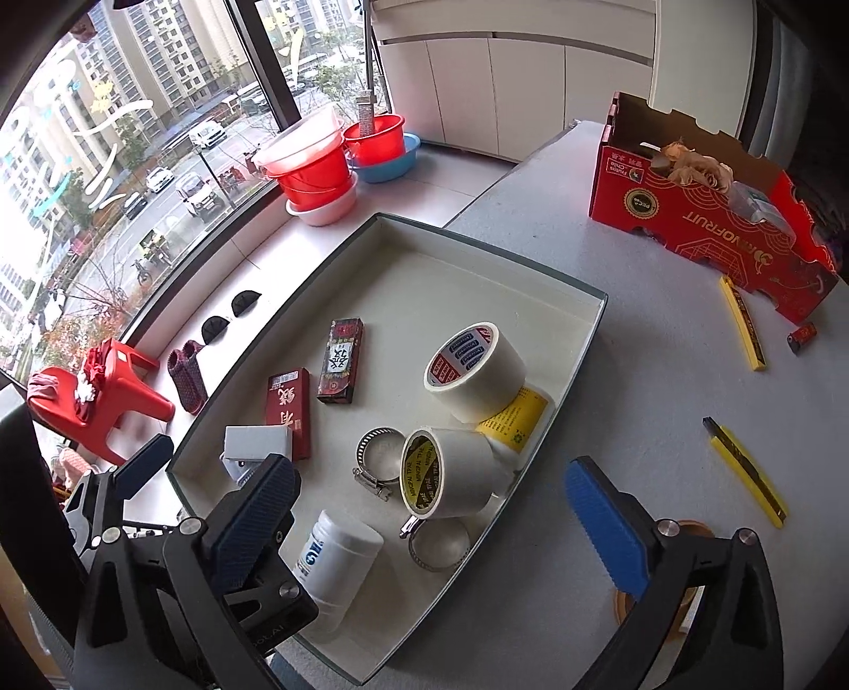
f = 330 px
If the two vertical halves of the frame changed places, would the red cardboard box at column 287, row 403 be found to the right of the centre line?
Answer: yes
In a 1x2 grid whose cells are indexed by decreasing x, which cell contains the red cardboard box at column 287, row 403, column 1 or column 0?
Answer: column 1
